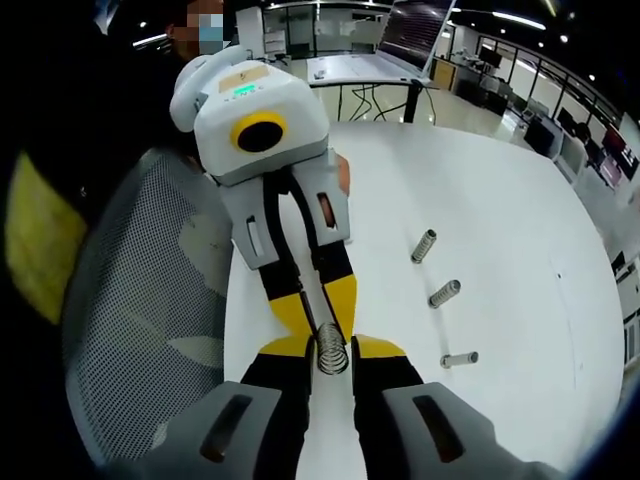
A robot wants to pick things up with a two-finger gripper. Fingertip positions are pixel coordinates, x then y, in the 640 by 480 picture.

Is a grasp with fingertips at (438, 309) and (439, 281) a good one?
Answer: Yes

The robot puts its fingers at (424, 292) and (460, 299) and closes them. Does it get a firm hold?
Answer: Yes

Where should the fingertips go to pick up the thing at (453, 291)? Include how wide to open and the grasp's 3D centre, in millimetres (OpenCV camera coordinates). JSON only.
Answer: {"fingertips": [[433, 282], [452, 309]], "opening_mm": 38, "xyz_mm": [127, 56, 205]}

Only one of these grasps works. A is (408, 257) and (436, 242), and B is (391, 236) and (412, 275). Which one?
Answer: A

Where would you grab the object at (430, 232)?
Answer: [[410, 240], [435, 257]]

